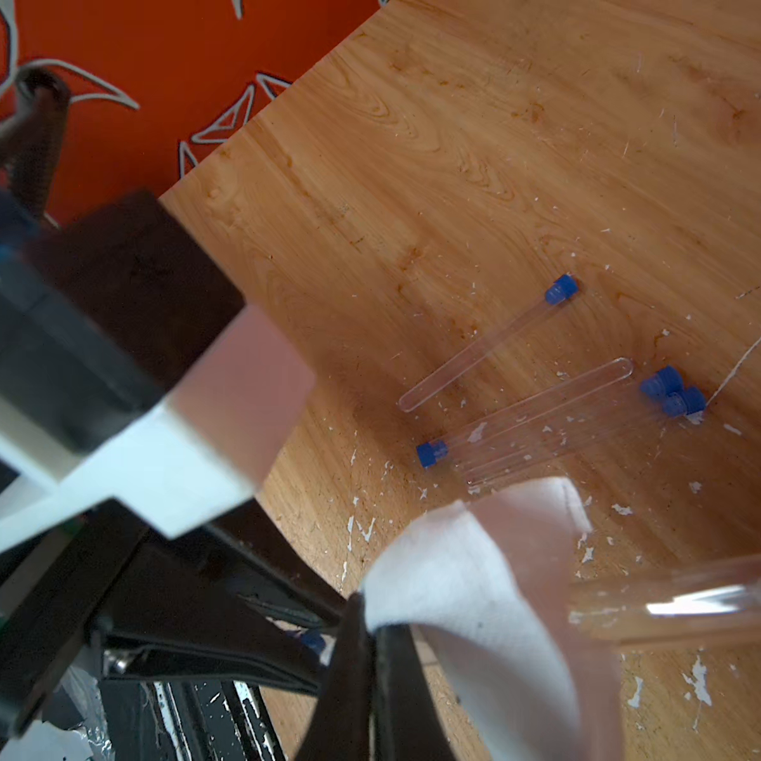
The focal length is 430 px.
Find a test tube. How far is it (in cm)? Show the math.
Position in the image: (562, 289)
Opposite edges: (401, 409), (575, 280)
Span in pixels = sqrt((575 - 401)^2 + (409 - 280)^2) = 217 px
Real span ≈ 16.4 cm
Depth = focal length * real span / span in pixels = 430 * 16.4 / 217 = 32.5 cm
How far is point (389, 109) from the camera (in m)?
0.484
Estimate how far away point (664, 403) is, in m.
0.284
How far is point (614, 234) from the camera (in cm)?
34.5
